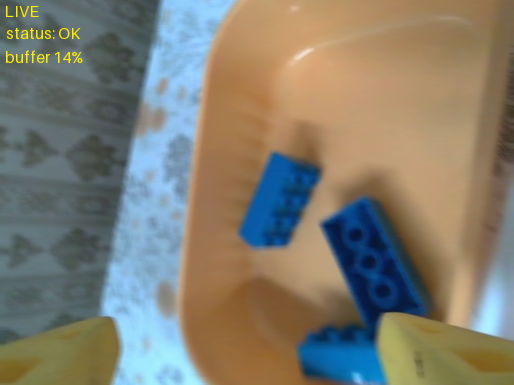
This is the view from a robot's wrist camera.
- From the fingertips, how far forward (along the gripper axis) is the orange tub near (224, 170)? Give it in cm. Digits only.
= 15.3
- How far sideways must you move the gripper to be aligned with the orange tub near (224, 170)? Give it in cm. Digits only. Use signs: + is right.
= -1.3
